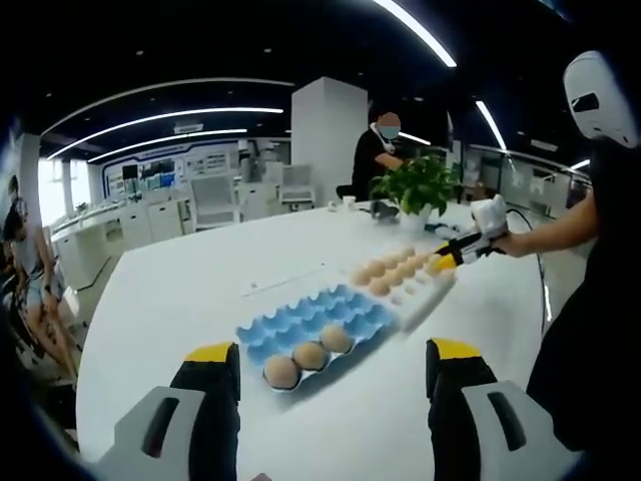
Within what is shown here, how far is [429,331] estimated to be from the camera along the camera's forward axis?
338mm

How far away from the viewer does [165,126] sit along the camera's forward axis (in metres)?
4.115

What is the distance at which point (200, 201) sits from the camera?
1730 mm

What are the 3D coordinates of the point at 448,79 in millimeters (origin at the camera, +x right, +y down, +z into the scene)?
(2075, -2851, 2402)

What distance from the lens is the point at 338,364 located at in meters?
0.287

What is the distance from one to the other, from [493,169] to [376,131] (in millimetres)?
5090

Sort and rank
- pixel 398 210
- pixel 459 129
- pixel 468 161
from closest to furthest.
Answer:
pixel 398 210 < pixel 459 129 < pixel 468 161

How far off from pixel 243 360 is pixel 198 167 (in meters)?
8.832

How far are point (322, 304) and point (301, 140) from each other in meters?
3.834

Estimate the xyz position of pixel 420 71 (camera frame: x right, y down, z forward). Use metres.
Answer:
(1.523, -2.866, 2.409)

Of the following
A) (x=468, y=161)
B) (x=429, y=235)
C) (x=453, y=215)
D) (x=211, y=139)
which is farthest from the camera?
(x=211, y=139)

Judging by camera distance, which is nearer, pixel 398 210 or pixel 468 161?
pixel 398 210

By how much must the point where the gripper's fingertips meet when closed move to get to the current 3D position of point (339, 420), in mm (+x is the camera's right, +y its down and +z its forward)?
(16, 166, 72)

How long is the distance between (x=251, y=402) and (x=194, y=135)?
24.751 ft

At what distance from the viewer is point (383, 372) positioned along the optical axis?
0.875 ft

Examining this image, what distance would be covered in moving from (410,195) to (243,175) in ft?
10.182

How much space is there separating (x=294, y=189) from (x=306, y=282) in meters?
2.534

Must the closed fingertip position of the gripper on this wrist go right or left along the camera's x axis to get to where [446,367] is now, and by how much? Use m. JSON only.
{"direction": "right", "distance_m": 0.057}

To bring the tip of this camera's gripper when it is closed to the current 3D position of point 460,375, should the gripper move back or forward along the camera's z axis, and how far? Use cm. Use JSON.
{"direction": "back", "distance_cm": 5.8}

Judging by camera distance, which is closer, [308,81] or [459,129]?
[308,81]

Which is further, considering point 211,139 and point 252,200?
point 211,139

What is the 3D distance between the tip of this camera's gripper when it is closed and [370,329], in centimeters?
23.6

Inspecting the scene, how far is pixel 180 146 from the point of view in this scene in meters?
5.300

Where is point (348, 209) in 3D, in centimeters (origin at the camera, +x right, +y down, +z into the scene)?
(11.3, -19.9, 121.8)

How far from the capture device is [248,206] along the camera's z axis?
245.3cm

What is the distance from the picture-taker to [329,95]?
115.15 inches

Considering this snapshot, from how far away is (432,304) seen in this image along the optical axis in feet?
1.352
